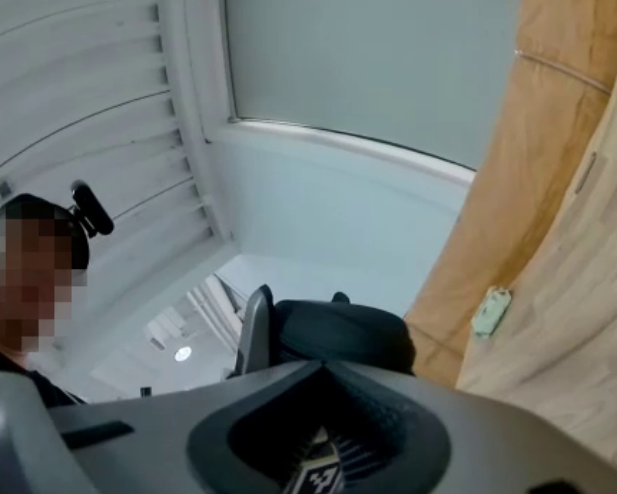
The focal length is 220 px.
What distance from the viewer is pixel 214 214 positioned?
6.220ft

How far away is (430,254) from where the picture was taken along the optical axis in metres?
0.833

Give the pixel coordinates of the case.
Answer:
(345, 331)

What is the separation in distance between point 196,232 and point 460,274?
2157 millimetres

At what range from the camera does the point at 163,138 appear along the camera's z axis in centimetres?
140.9

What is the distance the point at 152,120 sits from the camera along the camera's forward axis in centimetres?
127.7

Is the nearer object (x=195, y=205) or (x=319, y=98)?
(x=319, y=98)

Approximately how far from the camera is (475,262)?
0.656 meters

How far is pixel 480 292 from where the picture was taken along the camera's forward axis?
0.685m

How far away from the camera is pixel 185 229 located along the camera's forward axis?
192.0 cm

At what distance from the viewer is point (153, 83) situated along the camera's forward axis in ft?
3.766

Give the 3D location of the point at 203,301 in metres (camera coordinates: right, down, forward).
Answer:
(-2.353, 1.203, 4.523)

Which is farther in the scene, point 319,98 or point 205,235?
point 205,235

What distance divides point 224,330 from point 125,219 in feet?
15.777

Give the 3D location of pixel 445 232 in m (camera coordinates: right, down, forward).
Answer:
(0.530, -0.059, 0.739)

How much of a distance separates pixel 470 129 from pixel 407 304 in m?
0.870

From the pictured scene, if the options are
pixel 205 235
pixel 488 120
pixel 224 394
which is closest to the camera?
pixel 224 394

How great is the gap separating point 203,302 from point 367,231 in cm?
459.4
